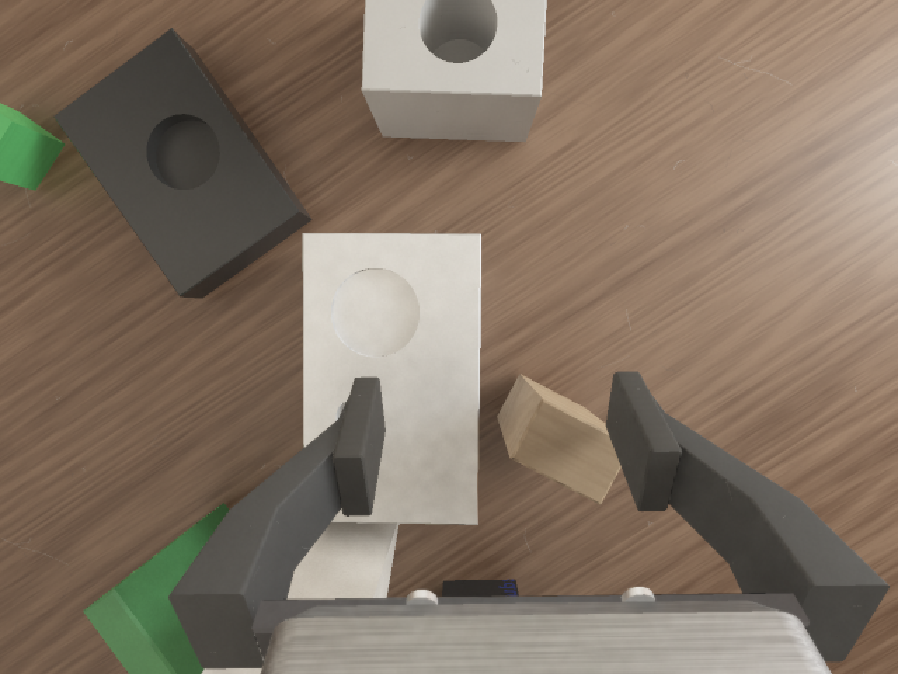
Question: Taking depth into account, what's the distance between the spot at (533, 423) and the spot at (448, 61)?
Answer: 6 inches

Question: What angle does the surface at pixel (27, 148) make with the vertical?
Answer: 0 degrees

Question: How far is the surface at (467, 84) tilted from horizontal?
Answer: 1 degree

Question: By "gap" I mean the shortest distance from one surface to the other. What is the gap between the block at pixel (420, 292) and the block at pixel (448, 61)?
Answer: 2 inches

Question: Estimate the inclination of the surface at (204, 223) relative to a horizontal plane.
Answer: 0 degrees

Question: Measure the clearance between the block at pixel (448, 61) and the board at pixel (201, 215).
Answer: 2 inches

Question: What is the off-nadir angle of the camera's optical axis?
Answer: 3 degrees

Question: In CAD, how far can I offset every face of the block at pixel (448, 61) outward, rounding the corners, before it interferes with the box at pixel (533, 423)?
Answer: 4 inches

